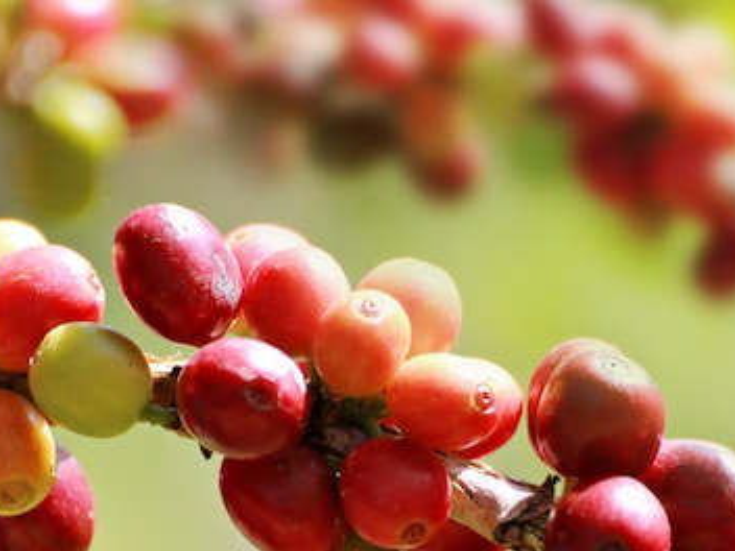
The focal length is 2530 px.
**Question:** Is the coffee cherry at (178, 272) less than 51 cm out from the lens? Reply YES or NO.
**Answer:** YES.

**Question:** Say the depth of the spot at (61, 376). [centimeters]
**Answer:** 25.5 cm.

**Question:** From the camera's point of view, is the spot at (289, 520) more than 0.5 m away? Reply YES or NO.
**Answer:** NO.

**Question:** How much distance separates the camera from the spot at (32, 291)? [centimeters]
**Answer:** 26.1 cm.

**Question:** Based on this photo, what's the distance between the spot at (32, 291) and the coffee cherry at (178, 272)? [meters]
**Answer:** 0.016 m.

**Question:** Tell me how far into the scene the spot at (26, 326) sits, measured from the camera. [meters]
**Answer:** 0.261 m.

